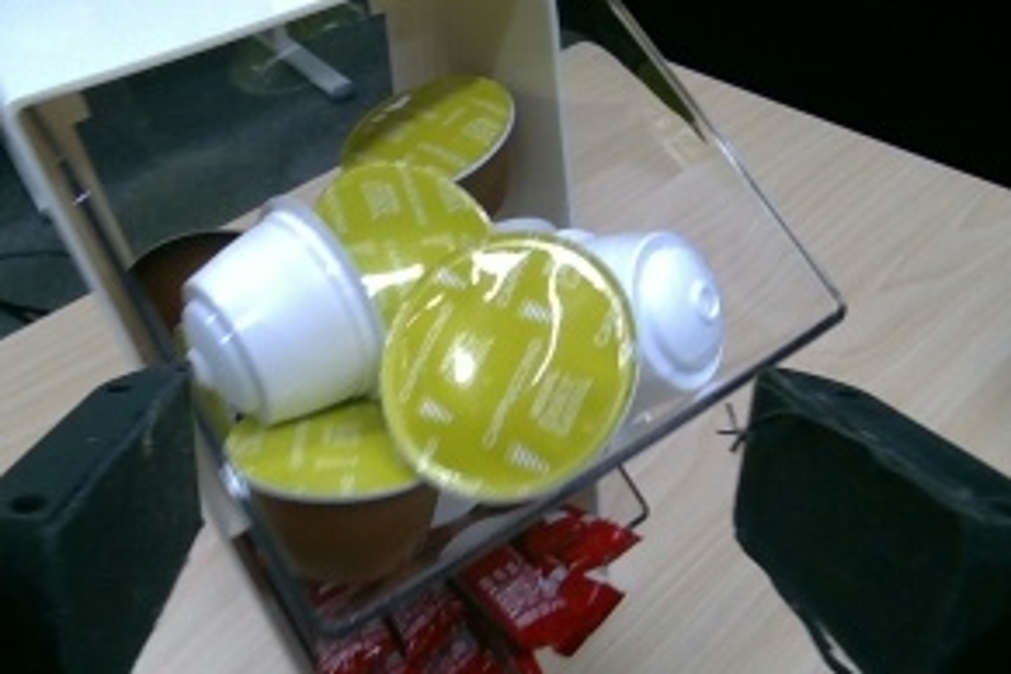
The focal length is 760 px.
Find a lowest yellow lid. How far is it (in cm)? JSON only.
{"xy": [317, 456], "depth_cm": 15.4}
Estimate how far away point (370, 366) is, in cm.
15.7
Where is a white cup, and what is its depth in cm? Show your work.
Pixel: (283, 328)
Opposite edges: (217, 257), (349, 395)
Size in pixels = √((349 - 217)² + (395 - 257)²) = 191 px
Physical size ≈ 4.0 cm
Depth = focal length · physical size / size in pixels = 760 · 4.0 / 191 = 15.9 cm
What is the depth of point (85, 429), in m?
0.080
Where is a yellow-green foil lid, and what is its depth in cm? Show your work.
Pixel: (508, 349)
Opposite edges: (391, 429), (627, 311)
Size in pixels = √((627 - 391)² + (429 - 311)²) = 264 px
Physical size ≈ 5.1 cm
Depth = focal length · physical size / size in pixels = 760 · 5.1 / 264 = 14.7 cm
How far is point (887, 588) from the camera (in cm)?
7.3
